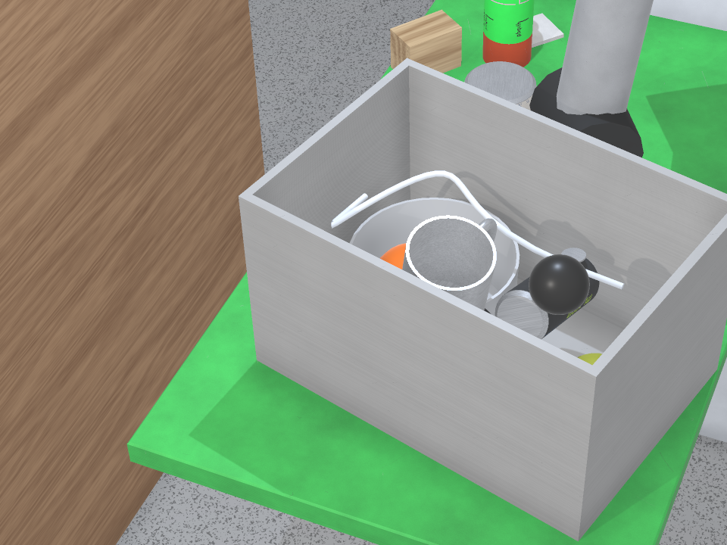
Checking: how far is the coin at 575,253 from the block at 428,42 (meters)? No need to be exact. Use a full sentence.
A straight line from the coin at 575,253 to the block at 428,42 would be 0.5 m long.
How far from the camera would you say the coin at 575,253 is (meters)? No need to be exact. Use a full sentence.
From the look of it, the coin at 575,253 is 1.5 m from the camera.
Can you tell me whether point 294,63 or the block at 428,42 is closer to the camera? Use a full sentence.
Of the two, point 294,63 and the block at 428,42, the one nearest the camera is the block at 428,42.
How much distance separates the camera from the ball at 559,284 (meters)? No need to be exact. Use a full sentence.
The depth at the ball at 559,284 is 1.4 m.
What's the z-distance of point 339,260 from the camera (meters)? No need to be exact. Use a full sentence.
The depth at point 339,260 is 1.4 m.
Tell me if point 551,189 is nearer to the camera than 2 m. Return a boolean.
true
